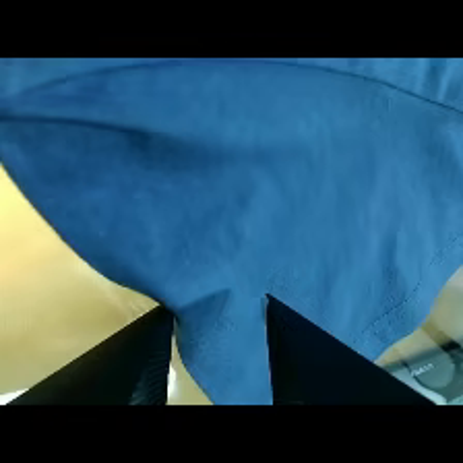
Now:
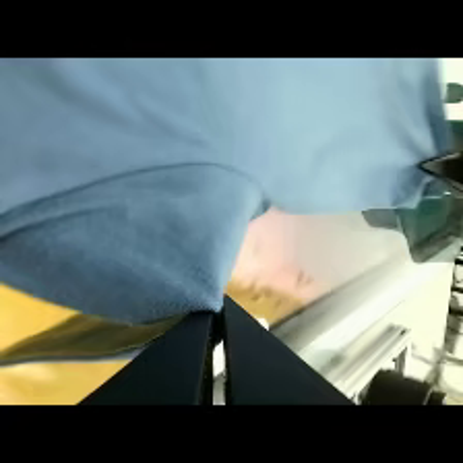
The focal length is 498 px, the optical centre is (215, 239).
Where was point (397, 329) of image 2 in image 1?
out of view
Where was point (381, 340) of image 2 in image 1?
out of view
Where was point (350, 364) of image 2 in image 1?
out of view
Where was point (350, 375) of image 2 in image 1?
out of view
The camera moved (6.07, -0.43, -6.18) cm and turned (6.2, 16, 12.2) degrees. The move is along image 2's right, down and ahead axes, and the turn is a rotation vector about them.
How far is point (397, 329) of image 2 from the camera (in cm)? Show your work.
Same point in image 1: out of view, so can't triangulate
Depth by eye: about 79.2 cm
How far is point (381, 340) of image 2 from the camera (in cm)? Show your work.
Same point in image 1: out of view, so can't triangulate
Depth by eye: about 74.5 cm
